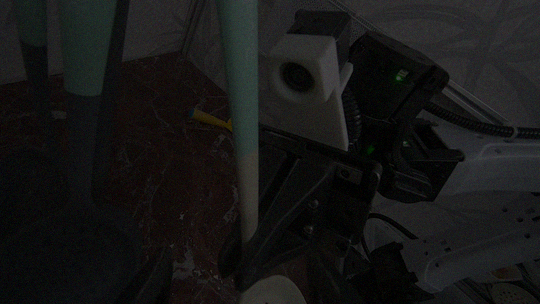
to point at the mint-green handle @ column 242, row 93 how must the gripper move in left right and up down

0.0 centimeters right, 6.0 centimeters up

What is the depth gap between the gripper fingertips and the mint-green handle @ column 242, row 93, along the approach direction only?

roughly 2.2 centimeters

